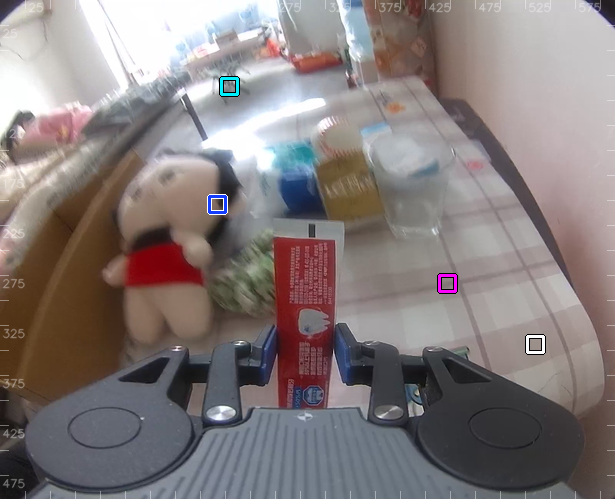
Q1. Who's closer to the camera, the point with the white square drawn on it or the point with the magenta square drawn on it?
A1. the point with the white square drawn on it

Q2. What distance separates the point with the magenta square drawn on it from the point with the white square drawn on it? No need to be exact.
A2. 3 in

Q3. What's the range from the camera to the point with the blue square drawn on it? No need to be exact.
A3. 11 in

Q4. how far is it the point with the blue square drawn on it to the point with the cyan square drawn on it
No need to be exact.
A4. 92 in

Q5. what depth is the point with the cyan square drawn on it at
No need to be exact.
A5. 80 in

